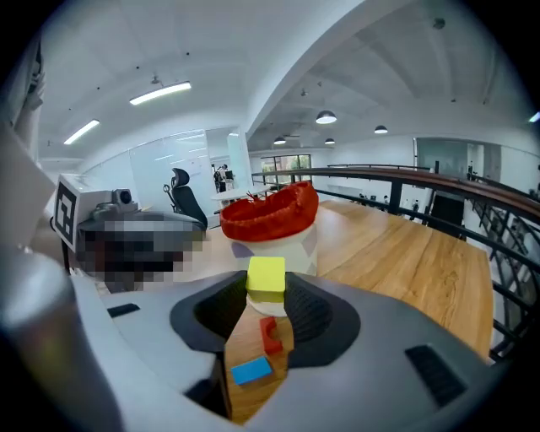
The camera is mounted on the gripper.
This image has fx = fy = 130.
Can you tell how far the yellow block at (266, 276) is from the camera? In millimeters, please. ~98 millimeters
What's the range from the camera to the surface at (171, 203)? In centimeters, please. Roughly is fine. ~291 centimeters
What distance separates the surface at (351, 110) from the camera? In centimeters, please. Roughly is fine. ~388 centimeters
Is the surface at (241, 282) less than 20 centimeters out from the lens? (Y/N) Y
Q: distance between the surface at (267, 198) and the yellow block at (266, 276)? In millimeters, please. ~209 millimeters
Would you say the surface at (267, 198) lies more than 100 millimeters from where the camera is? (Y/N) Y
